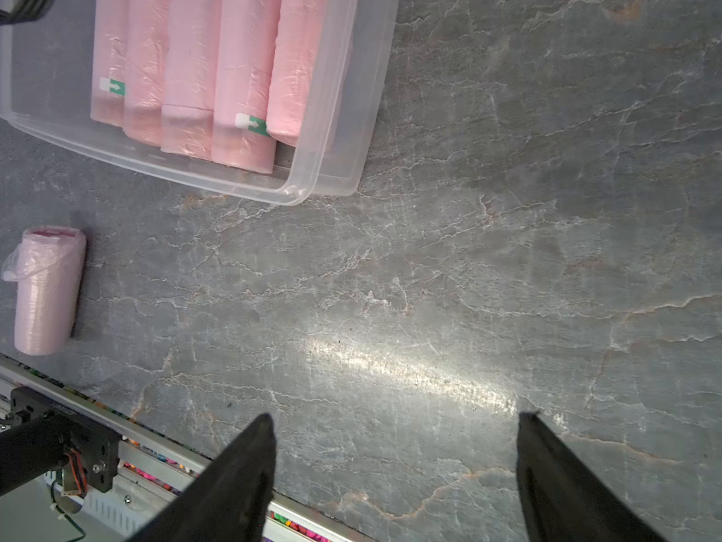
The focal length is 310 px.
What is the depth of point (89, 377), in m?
0.376
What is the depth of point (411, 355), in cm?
24.7
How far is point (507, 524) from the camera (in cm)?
23.3
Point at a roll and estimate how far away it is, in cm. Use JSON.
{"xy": [244, 148], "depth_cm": 23.1}
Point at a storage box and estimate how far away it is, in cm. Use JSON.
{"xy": [41, 54], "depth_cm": 36.1}
